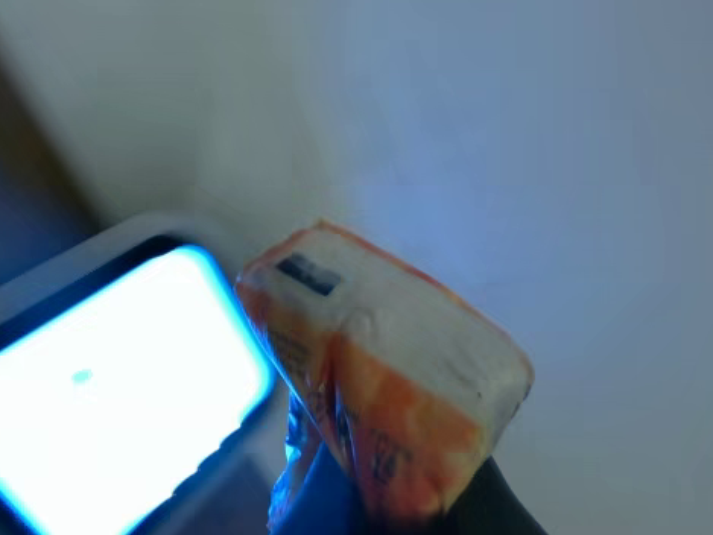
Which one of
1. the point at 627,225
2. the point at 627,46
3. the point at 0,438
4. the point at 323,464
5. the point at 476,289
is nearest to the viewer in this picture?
the point at 323,464

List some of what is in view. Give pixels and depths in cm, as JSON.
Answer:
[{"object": "scanner", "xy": [84, 388], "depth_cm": 13.9}, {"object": "orange-and-white snack packet", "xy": [389, 370], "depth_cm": 6.7}]

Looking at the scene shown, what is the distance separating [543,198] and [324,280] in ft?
0.425

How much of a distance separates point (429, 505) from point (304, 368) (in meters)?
0.025

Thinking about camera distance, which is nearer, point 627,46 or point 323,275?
point 323,275

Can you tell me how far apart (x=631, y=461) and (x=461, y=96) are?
0.591 ft

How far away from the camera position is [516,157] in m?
0.177

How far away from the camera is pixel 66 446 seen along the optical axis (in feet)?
0.442

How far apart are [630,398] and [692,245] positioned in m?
0.073

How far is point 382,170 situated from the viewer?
196 millimetres

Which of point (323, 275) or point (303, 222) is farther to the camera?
point (303, 222)

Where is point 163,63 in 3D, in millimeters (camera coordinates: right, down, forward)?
(-79, -84, 205)

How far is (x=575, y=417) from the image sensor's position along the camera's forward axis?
21.8 centimetres

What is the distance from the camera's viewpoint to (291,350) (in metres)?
0.076

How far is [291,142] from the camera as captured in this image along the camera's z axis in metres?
0.203

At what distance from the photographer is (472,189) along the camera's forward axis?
188 millimetres

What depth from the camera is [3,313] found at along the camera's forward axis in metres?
0.126

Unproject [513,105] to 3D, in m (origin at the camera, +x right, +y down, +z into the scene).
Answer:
(0.056, -0.057, 0.170)
